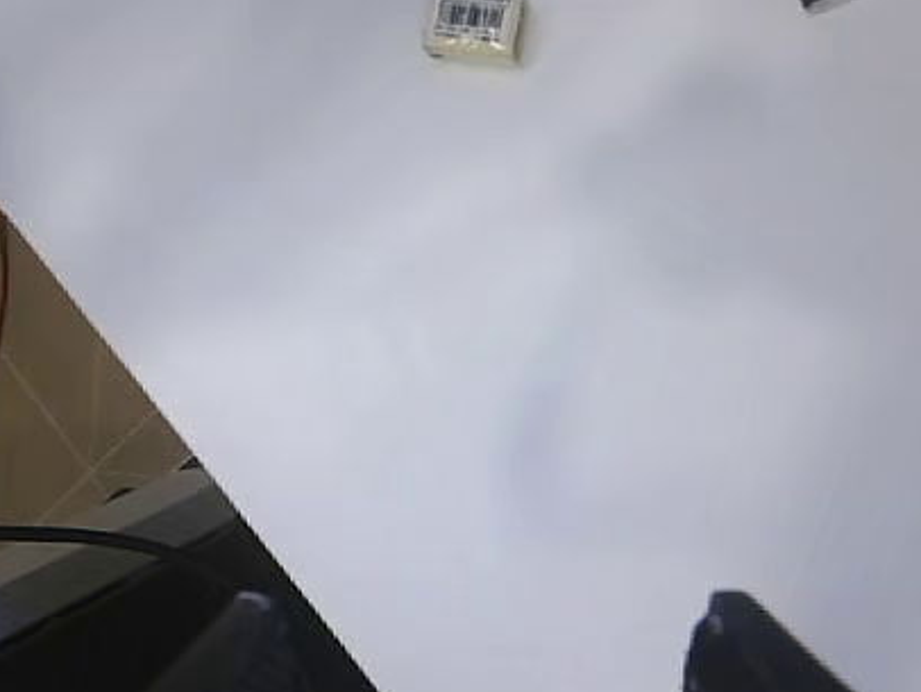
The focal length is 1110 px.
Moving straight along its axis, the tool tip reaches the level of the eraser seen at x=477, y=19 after 30 cm.
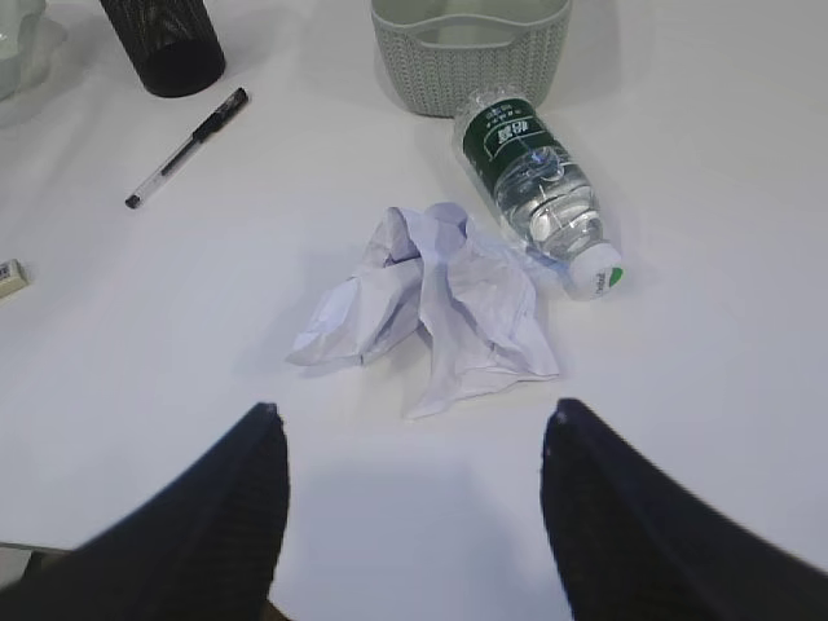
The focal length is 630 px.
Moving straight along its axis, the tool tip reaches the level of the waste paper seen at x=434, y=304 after 23 cm.
